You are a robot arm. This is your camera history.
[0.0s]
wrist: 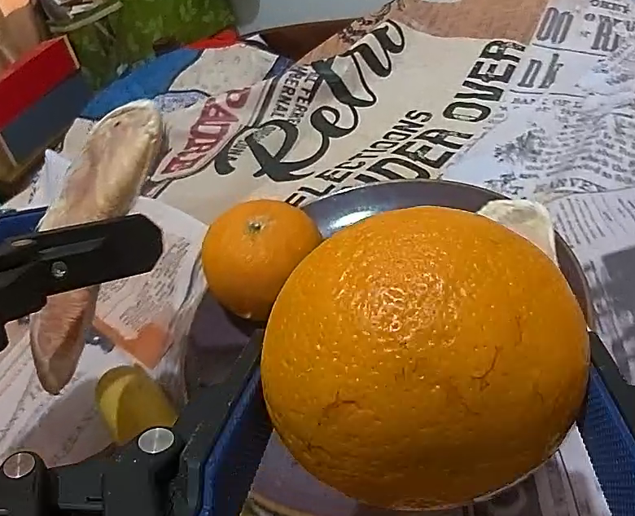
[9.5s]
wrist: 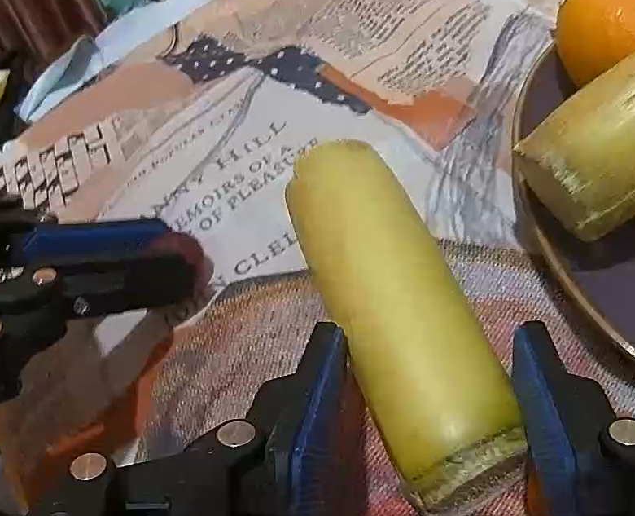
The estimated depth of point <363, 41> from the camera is 22 centimetres.
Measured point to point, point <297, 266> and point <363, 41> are 12 centimetres apart.
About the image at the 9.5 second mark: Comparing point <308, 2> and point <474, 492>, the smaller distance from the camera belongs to point <474, 492>.
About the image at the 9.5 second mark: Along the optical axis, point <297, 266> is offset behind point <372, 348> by 5 centimetres.
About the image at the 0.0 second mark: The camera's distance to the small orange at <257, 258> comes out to 23 centimetres.
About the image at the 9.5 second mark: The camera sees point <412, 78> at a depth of 20 centimetres.
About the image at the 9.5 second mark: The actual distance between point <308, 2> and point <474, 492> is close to 30 centimetres.
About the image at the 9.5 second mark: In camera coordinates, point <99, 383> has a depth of 17 centimetres.
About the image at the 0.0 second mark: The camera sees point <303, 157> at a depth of 39 centimetres.
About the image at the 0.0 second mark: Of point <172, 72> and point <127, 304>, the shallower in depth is point <127, 304>.
